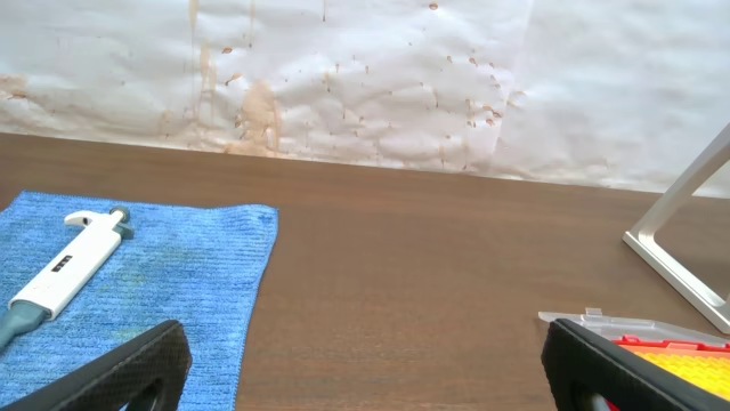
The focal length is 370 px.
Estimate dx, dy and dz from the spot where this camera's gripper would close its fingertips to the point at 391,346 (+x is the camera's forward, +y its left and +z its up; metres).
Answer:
(0.207, -0.028, -0.079)

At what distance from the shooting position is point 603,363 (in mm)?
70

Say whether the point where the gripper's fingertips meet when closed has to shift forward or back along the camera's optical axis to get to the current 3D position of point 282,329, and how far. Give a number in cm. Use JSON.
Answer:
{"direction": "forward", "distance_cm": 20.9}

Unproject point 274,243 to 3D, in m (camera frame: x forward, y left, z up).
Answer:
(0.404, 0.091, -0.040)

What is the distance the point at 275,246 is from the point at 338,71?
0.962 feet

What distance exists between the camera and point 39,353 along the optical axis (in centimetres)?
25.8

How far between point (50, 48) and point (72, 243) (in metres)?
0.370

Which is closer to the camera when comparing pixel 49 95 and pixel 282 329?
pixel 282 329

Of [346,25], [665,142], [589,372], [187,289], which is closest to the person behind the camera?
[589,372]

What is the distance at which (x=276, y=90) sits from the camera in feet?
1.841

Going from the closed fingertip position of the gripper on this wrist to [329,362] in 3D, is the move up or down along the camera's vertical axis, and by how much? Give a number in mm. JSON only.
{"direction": "down", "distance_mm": 84}

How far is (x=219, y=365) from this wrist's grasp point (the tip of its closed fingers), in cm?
21.4

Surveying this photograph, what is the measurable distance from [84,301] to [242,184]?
0.808ft

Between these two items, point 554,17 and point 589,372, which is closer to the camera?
point 589,372

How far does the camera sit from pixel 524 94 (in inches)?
22.63

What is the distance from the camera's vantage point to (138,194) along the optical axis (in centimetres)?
45.9

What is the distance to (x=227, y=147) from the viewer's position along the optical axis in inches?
23.49

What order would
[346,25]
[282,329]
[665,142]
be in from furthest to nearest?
[665,142] > [346,25] > [282,329]

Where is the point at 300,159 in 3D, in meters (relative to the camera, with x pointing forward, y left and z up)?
(0.610, 0.093, 0.078)

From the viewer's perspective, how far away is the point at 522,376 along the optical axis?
293mm

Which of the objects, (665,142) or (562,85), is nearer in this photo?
(562,85)

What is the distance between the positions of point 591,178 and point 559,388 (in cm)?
67.6

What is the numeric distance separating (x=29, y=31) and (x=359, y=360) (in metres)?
0.631

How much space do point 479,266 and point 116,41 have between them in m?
0.578

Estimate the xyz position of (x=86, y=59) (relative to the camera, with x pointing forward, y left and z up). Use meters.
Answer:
(0.533, 0.395, 0.214)

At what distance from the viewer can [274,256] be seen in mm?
387

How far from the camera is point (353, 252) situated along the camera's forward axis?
0.407 meters
